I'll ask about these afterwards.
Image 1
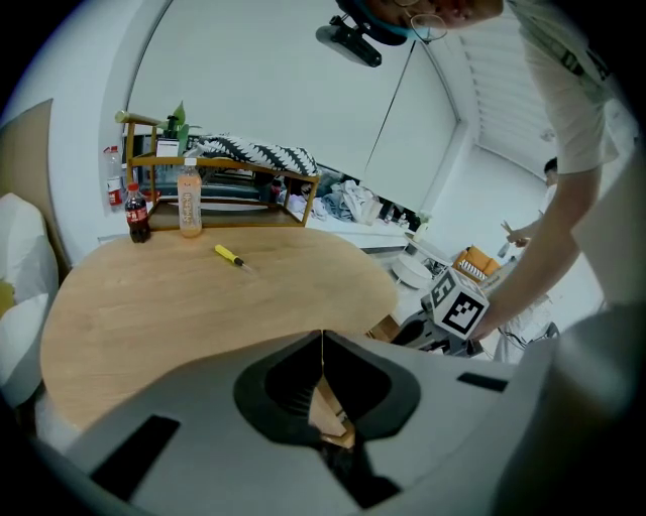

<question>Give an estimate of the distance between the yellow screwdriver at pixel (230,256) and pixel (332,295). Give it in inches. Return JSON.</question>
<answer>{"result_in": 11.0}</answer>
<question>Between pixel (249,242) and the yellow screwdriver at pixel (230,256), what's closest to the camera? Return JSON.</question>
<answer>{"result": "yellow screwdriver at pixel (230,256)"}</answer>
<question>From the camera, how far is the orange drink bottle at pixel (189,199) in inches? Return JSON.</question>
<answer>{"result_in": 12.2}</answer>
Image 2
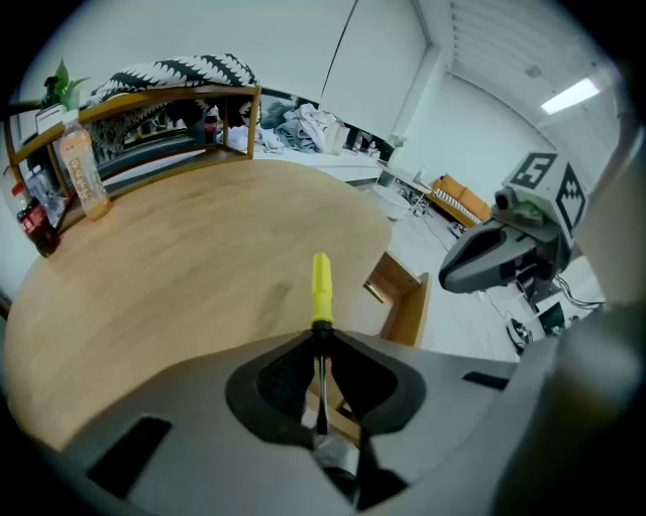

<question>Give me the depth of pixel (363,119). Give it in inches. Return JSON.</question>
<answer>{"result_in": 52.1}</answer>
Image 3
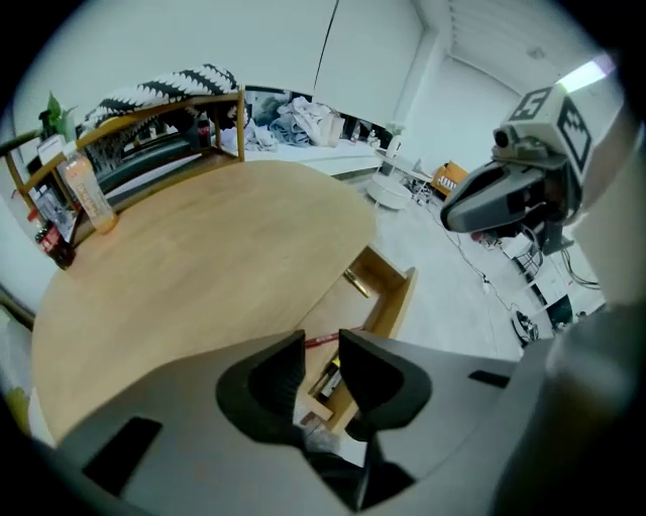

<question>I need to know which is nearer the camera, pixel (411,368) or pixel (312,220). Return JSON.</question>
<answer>{"result": "pixel (411,368)"}</answer>
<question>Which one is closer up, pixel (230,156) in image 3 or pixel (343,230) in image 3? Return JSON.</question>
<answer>{"result": "pixel (343,230) in image 3"}</answer>
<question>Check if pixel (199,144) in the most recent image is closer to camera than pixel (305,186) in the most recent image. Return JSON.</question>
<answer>{"result": false}</answer>
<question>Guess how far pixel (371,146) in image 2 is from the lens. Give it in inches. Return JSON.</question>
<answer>{"result_in": 70.3}</answer>
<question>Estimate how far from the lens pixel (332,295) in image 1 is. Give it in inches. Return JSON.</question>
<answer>{"result_in": 15.1}</answer>
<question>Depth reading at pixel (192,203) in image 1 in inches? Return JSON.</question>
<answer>{"result_in": 12.6}</answer>
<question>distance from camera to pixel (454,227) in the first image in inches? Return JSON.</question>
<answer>{"result_in": 106.1}</answer>
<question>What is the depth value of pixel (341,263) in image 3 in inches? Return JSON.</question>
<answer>{"result_in": 10.4}</answer>
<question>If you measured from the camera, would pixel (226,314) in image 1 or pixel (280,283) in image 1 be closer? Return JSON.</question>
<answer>{"result": "pixel (226,314) in image 1"}</answer>
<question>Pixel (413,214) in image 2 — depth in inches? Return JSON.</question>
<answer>{"result_in": 74.0}</answer>
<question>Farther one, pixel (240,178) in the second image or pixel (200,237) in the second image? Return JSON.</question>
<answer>{"result": "pixel (240,178) in the second image"}</answer>
